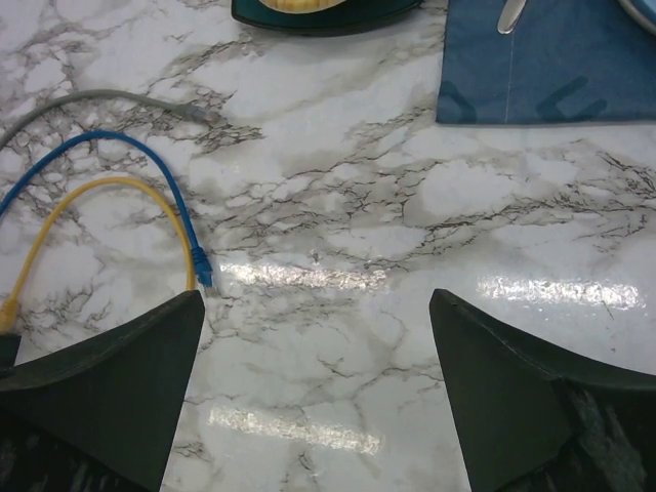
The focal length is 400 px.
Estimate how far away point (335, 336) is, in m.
0.302
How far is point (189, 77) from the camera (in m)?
0.384
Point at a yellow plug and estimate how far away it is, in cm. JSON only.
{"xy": [10, 308], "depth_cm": 38.7}
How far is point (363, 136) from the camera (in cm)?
32.3
